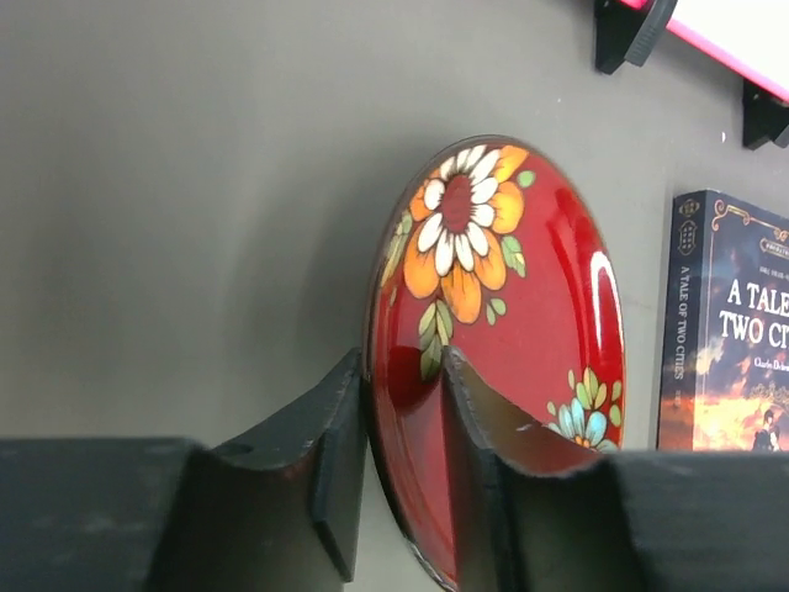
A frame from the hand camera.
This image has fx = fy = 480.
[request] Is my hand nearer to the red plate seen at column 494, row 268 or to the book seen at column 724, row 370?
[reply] The red plate.
